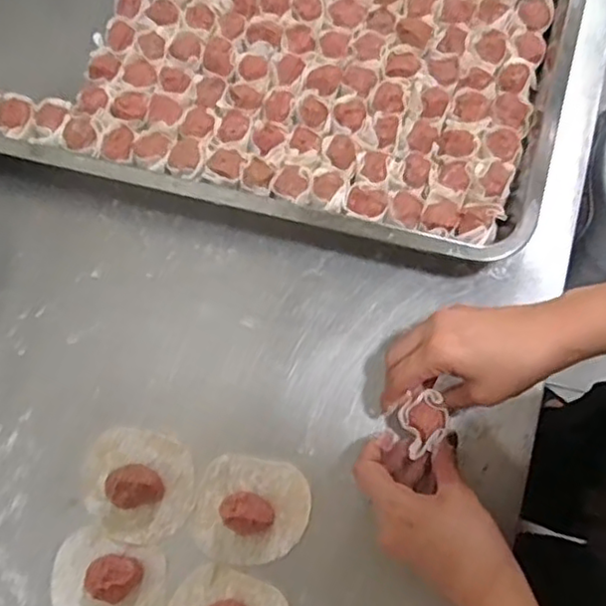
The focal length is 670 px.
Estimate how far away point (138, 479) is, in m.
0.48
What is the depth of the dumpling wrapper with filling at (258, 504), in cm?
48.5
